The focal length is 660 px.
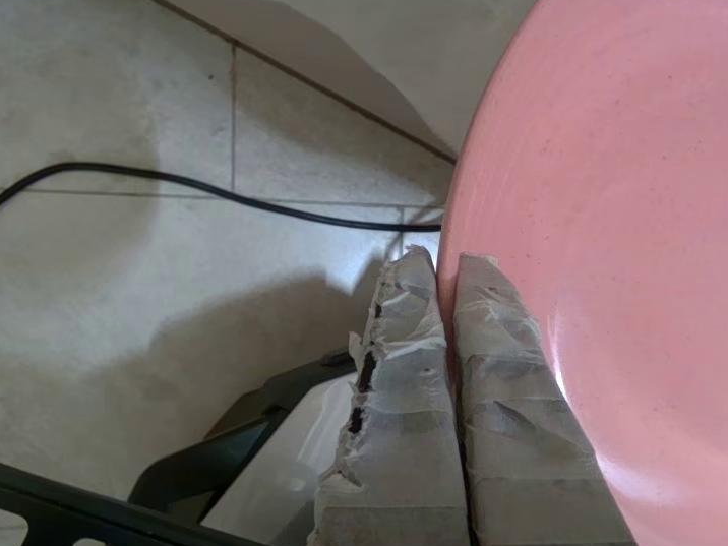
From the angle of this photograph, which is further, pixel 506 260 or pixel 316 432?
pixel 316 432

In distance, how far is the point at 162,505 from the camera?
480 millimetres

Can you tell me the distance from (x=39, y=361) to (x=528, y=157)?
24.67 inches

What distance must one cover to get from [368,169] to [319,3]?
320 mm

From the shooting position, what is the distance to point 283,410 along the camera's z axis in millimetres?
497

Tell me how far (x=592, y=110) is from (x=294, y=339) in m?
0.580

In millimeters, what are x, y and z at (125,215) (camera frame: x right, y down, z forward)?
(-235, -57, 671)

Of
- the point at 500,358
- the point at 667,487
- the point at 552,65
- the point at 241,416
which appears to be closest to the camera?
the point at 500,358

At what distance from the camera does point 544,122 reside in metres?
0.153

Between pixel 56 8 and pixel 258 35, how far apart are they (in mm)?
207

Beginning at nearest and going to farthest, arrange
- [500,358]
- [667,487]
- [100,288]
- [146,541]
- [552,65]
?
1. [500,358]
2. [552,65]
3. [667,487]
4. [146,541]
5. [100,288]

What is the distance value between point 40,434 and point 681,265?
65.0cm

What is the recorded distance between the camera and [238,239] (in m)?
0.697

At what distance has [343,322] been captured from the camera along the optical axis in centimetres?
73.0

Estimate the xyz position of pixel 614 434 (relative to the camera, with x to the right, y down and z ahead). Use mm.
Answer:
(65, 42, 167)

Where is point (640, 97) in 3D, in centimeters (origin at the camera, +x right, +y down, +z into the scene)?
(6.9, -4.4, 16.6)

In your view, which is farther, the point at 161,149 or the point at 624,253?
the point at 161,149

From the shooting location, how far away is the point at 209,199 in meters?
0.689

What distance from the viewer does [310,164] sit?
713 millimetres

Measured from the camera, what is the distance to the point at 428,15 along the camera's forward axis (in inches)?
14.80

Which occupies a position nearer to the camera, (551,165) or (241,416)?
(551,165)

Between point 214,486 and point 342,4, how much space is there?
34.2 cm

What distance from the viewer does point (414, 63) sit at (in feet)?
1.375
